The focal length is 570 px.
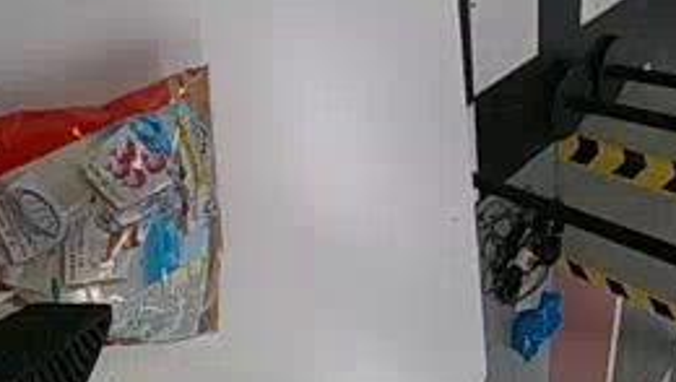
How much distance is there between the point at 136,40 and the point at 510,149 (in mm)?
2037

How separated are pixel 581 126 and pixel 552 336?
1279 mm

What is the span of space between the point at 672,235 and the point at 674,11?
4.513 feet

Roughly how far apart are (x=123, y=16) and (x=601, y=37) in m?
2.536

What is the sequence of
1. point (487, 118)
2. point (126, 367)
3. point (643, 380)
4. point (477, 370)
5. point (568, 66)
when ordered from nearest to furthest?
point (126, 367) < point (477, 370) < point (487, 118) < point (568, 66) < point (643, 380)

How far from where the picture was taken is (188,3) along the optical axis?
0.326 metres

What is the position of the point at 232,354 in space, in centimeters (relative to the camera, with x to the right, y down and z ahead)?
(-8.3, 12.8, 45.2)

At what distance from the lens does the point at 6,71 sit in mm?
274

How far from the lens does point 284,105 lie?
40.3 cm

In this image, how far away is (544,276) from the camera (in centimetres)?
266.3

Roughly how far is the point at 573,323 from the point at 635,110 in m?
1.598

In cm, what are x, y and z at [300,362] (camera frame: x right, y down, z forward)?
(-3.4, 15.1, 51.2)

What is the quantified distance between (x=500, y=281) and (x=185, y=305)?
228.6 cm

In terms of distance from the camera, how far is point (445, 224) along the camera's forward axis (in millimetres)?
600

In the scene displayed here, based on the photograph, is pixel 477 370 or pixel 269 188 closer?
pixel 269 188

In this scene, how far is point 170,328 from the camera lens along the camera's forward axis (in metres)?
0.319

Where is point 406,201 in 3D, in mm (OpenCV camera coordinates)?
(65, 9, 541)

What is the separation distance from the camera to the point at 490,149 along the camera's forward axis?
2092 millimetres

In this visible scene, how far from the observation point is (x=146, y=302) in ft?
0.966

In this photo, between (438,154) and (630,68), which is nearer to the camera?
(438,154)

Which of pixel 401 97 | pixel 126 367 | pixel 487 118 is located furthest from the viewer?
pixel 487 118

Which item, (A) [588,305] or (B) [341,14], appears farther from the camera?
(A) [588,305]

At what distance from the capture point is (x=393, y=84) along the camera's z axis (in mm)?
473
